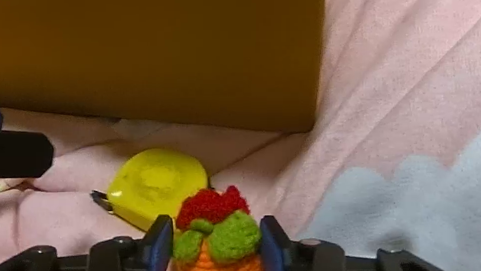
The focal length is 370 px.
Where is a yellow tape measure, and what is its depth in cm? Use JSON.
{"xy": [159, 183], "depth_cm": 19.7}
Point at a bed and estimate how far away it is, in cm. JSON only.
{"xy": [446, 12], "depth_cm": 14.9}
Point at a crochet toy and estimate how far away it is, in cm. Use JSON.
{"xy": [219, 257], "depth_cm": 13.1}
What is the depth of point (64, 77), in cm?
21.9
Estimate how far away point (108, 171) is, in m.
0.216
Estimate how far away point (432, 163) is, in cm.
10.5
